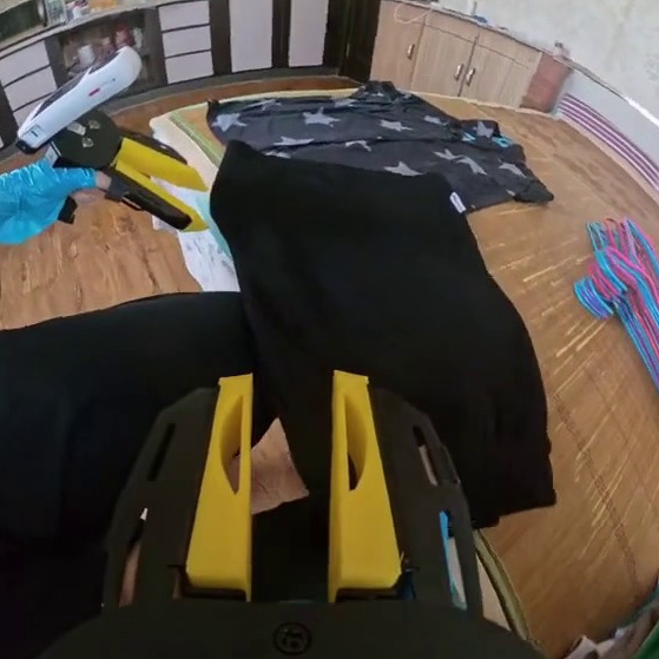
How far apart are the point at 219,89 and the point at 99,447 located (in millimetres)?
3346

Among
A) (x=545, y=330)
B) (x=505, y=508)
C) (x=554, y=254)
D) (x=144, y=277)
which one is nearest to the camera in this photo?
(x=505, y=508)

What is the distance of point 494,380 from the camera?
28.0cm

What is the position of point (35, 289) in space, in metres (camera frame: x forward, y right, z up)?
(1.047, -1.217, 0.224)

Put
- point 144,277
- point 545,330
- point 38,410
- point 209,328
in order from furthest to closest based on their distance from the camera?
point 144,277, point 545,330, point 209,328, point 38,410

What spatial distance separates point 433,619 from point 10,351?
31.7 centimetres

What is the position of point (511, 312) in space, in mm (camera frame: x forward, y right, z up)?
(343, 202, 24)

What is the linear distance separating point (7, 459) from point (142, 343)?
145 mm

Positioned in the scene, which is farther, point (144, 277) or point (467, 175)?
point (144, 277)

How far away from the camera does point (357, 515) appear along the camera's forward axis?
66 mm

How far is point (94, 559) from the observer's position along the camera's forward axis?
17.7 cm

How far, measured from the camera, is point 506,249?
0.522m

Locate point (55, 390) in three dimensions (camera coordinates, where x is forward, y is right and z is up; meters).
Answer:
(0.193, -0.207, -0.039)

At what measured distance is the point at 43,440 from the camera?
0.176 m

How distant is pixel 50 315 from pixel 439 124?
1.462m

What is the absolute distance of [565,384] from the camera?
383 millimetres

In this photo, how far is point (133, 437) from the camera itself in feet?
0.738

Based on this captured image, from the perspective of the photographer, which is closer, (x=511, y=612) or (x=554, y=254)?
(x=511, y=612)

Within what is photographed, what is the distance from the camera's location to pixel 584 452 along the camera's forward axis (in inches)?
13.12

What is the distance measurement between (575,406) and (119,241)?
1584 mm

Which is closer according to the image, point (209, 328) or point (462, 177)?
point (209, 328)

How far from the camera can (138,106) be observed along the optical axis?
2228mm

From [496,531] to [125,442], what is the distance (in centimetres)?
35.2
